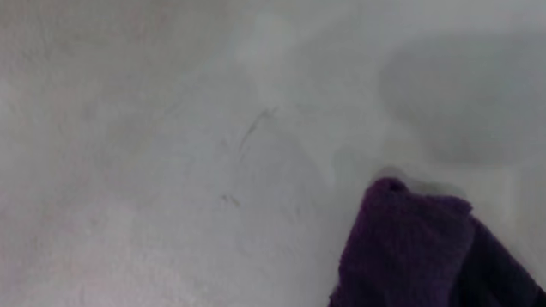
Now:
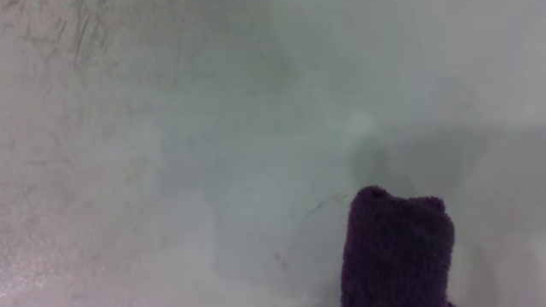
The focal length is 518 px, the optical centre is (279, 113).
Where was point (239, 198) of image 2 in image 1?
[166, 149]
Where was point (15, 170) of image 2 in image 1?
out of view
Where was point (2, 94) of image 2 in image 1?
out of view
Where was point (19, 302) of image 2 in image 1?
out of view
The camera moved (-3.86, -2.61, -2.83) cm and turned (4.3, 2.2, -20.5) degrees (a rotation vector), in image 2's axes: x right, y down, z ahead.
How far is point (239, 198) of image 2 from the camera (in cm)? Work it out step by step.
Match in image 1: (166, 149)
Lens distortion: small
Without the rotation = (166, 149) rotated by (-4.3, -2.2, 20.5) degrees = (132, 142)
Shift in x = 132 − 239 = -107 px
Pixels from centre = 132 − 279 = -147 px
Depth = (focal length × move right − pixels from centre × move ahead) ÷ shift = (518 × (-3.86) − (-147) × (-2.83)) ÷ (-107) = (-1999.48 − 416.01) ÷ (-107) = -2415.49 ÷ (-107) = 22.6 cm
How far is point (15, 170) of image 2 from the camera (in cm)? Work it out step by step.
Match in image 1: out of view, so can't triangulate
Depth by eye ≈ 21.6 cm
